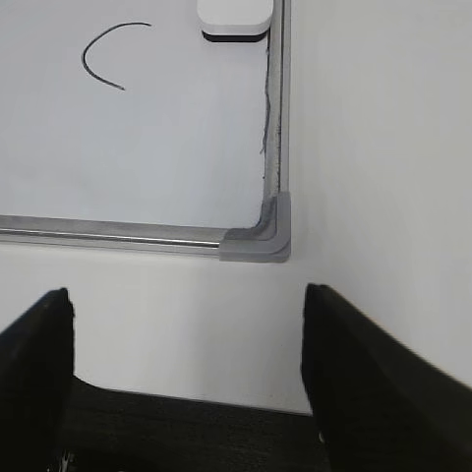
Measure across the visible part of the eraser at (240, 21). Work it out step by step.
Real size ~ 5.3 cm
Edges: (201, 21), (270, 21)
Size in pixels = 270 - 201 = 69 px
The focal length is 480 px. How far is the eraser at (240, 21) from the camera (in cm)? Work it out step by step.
Distance from the camera = focal length * real size / size in pixels = 480 * 5.3 / 69 = 36.9 cm
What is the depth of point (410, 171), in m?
0.329
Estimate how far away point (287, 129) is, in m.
0.349
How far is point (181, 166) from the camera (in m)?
0.341
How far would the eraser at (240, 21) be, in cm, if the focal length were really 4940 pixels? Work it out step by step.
Distance from the camera = focal length * real size / size in pixels = 4940 * 5.3 / 69 = 379.4 cm
